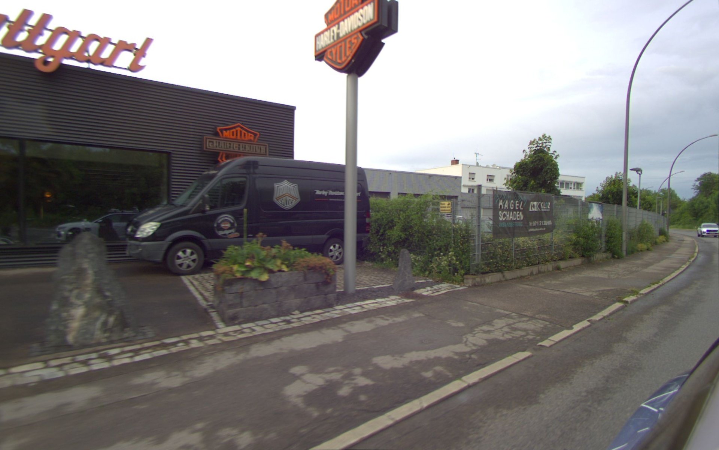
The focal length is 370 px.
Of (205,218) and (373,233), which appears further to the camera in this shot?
(373,233)

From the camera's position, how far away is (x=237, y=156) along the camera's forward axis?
8443mm

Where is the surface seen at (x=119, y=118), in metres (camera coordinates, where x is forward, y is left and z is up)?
(8.89, 5.63, 2.36)

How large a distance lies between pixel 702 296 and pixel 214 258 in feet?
32.6

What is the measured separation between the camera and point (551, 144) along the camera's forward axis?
643 inches

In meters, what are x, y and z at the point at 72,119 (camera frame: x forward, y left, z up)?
(8.34, 6.35, 2.18)

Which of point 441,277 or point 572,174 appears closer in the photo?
point 441,277

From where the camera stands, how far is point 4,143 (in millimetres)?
9737

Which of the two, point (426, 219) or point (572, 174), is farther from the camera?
point (572, 174)

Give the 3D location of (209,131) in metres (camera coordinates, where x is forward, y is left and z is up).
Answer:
(9.97, 3.89, 2.30)

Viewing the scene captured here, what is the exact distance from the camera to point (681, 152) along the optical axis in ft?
123

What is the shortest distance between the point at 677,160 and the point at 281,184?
45425 millimetres

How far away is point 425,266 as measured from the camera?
9.01m

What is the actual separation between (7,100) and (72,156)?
115 inches

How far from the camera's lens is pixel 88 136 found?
8.53m

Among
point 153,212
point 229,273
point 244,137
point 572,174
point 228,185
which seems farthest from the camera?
point 572,174

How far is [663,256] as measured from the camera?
52.8 ft

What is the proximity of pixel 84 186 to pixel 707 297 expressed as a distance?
112 feet

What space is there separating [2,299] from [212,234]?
338 cm

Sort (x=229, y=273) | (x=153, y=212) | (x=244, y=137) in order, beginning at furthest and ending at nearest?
(x=244, y=137), (x=153, y=212), (x=229, y=273)

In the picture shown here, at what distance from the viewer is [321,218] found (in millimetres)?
9437

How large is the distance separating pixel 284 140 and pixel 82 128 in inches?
192

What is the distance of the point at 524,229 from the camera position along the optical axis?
935cm
